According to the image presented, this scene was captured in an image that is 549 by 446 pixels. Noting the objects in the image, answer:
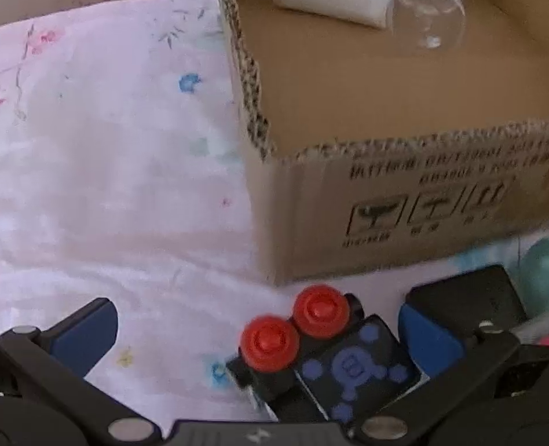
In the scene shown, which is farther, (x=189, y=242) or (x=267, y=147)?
(x=189, y=242)

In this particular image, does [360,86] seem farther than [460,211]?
Yes

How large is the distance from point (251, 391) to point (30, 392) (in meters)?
0.083

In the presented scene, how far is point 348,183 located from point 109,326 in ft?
0.281

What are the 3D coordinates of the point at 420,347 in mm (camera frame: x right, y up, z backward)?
(44, -38, -123)

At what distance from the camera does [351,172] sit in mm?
123

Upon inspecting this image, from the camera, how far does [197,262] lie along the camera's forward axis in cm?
18.2

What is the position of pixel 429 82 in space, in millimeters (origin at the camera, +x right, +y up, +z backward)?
(94, 84, -239)

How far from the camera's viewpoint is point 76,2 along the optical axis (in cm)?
33.4

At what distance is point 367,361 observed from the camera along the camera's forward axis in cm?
13.3

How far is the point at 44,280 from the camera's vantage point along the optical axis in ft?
0.560

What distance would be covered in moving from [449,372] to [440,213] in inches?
3.42

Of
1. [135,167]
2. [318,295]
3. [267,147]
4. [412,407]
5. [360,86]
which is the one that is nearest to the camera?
[412,407]

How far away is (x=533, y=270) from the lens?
164mm

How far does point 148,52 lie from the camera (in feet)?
0.888

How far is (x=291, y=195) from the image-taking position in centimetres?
12.6

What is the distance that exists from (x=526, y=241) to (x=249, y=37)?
0.206 metres

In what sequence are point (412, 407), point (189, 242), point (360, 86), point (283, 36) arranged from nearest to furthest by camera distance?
1. point (412, 407)
2. point (189, 242)
3. point (360, 86)
4. point (283, 36)

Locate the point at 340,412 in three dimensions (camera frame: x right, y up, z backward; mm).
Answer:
(21, -59, -124)

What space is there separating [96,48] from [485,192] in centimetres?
26.8

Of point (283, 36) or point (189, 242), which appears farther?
point (283, 36)

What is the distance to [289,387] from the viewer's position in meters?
0.130

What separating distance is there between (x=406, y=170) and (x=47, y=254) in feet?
0.512
